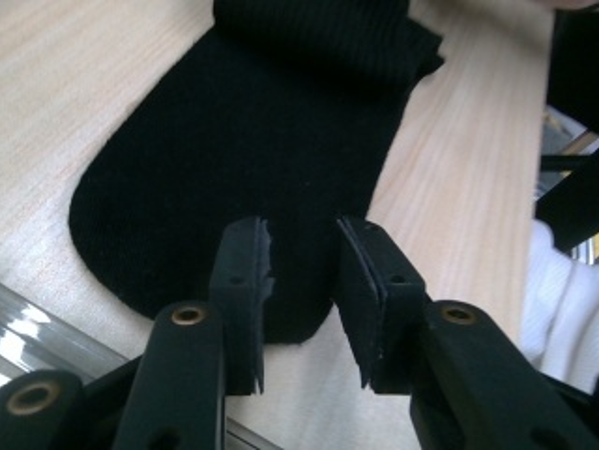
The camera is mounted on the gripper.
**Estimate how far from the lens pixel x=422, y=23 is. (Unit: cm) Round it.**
approximately 21 cm

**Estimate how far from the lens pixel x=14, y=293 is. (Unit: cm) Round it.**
approximately 9 cm

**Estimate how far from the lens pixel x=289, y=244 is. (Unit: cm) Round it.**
approximately 11 cm

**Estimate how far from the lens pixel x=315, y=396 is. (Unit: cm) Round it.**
approximately 11 cm

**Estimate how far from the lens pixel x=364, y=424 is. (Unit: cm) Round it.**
approximately 11 cm

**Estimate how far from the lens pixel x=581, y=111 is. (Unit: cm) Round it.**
approximately 127 cm

